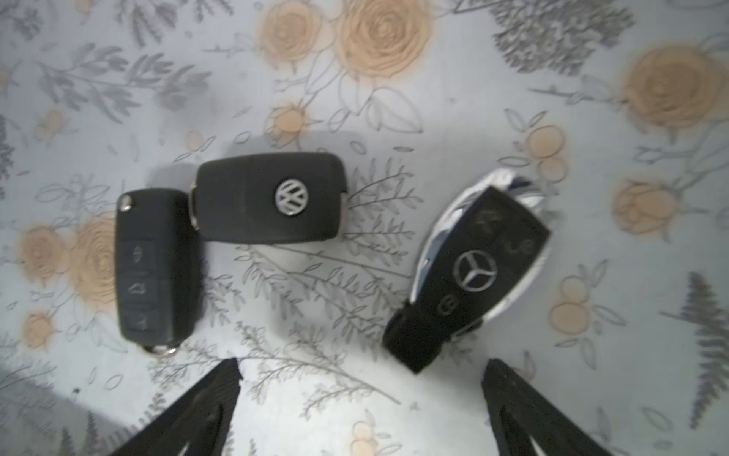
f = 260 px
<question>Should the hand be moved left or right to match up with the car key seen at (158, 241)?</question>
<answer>To bring the tool in line with the car key seen at (158, 241), nudge it left.</answer>
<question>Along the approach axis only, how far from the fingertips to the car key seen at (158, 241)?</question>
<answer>The along-axis distance from the fingertips to the car key seen at (158, 241) works out to 0.029m.</answer>
